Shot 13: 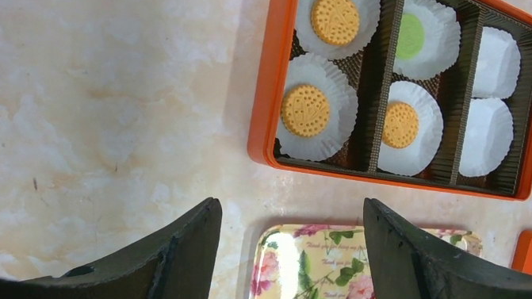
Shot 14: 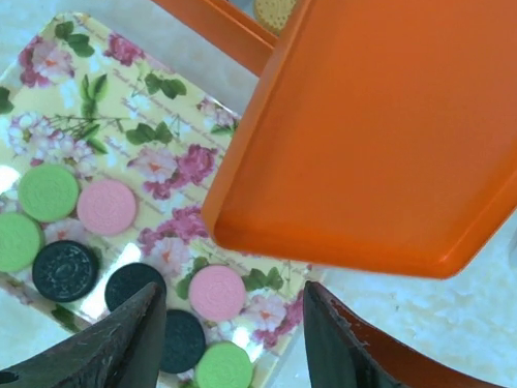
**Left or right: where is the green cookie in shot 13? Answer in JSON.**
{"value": "right"}

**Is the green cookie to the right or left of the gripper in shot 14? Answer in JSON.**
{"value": "left"}

